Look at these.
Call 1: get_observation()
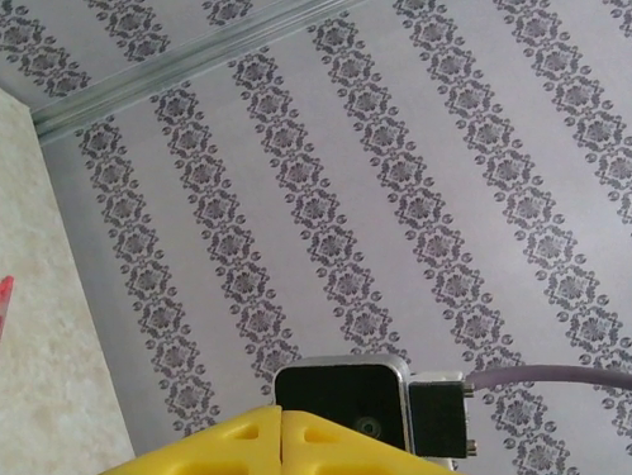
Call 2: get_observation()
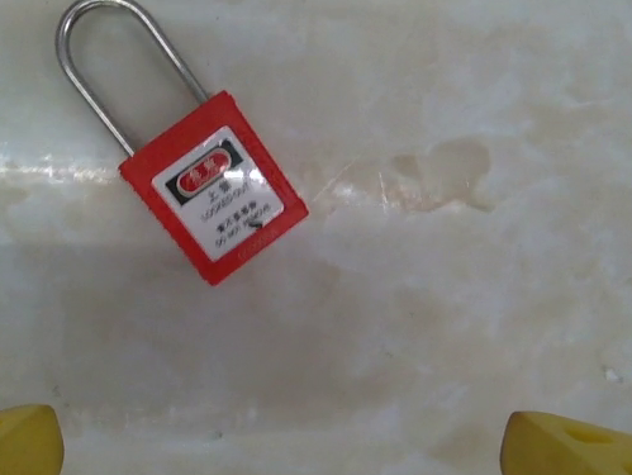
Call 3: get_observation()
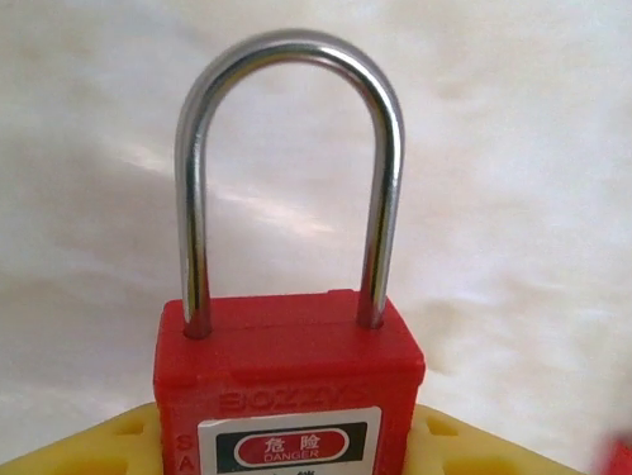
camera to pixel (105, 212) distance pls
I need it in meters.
0.107

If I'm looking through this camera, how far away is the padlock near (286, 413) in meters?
0.069

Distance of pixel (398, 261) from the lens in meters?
0.156

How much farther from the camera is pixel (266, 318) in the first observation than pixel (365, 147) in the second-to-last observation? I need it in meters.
0.520

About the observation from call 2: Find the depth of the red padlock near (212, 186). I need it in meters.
0.144

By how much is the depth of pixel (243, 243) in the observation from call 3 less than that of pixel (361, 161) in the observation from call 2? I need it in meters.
0.051

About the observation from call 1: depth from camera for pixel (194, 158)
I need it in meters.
0.751

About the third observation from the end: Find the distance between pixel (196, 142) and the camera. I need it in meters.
0.757

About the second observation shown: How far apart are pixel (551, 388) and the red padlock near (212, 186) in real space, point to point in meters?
0.175

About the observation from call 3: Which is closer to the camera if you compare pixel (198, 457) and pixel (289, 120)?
pixel (198, 457)

